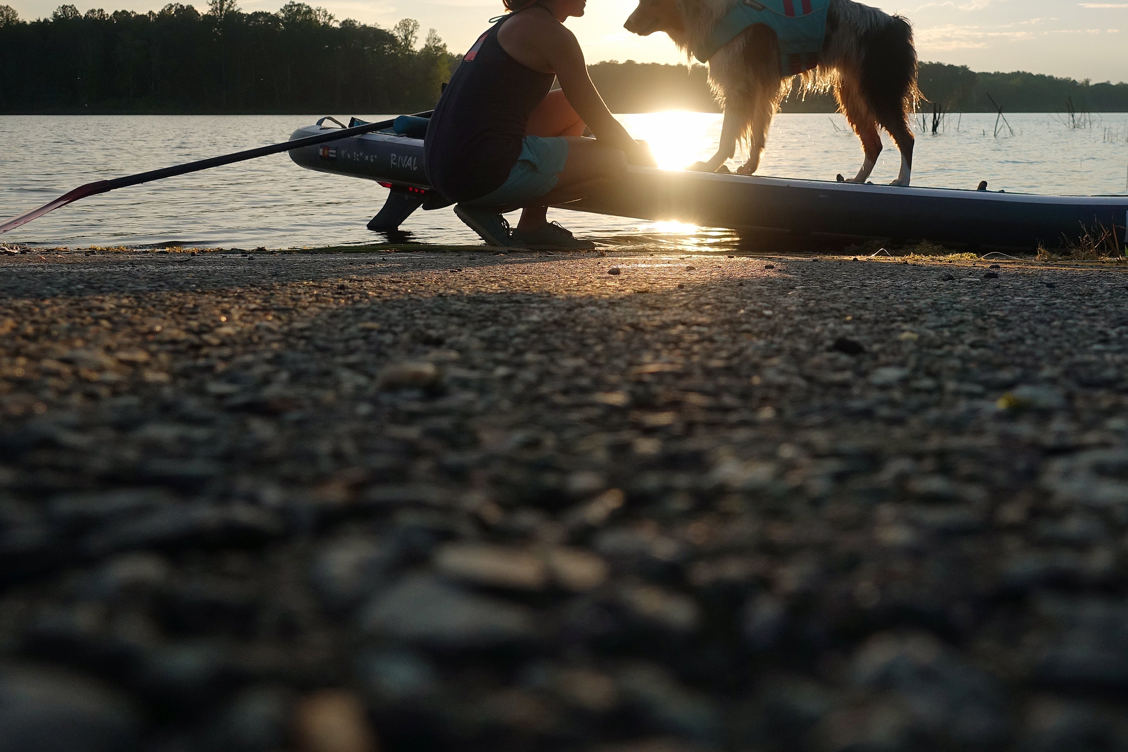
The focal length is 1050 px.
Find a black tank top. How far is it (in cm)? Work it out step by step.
Pixel: (482, 118)
Opposite edges: (451, 198), (519, 12)
Size in the image = sqrt((519 - 451)**2 + (198 - 12)**2) = 198 px
Real size ~ 52.0 cm
Distance from the camera = focal length * real size / size in the image = 1050 * 52.0 / 198 = 275.8 cm
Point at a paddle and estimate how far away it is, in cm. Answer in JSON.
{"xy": [169, 173], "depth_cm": 283.8}
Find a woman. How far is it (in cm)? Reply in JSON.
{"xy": [522, 113], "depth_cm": 279.9}
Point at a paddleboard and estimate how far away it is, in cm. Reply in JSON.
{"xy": [898, 207], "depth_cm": 333.4}
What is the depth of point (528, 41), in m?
2.634
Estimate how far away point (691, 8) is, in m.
3.893
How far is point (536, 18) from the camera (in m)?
2.631
